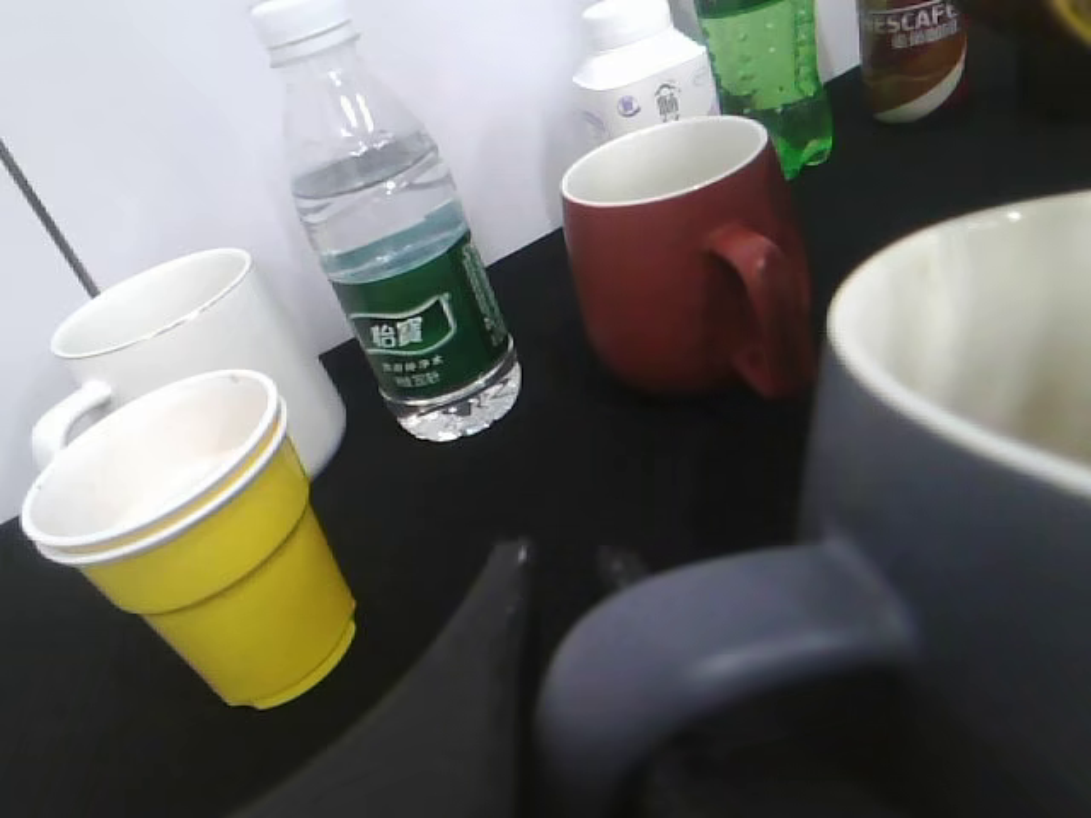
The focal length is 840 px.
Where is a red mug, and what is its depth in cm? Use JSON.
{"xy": [691, 258], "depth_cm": 27.7}
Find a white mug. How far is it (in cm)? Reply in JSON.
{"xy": [188, 341], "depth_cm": 30.1}
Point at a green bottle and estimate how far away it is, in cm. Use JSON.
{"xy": [767, 79], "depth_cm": 43.8}
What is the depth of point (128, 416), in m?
0.252
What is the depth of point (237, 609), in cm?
22.5
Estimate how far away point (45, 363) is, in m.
0.376
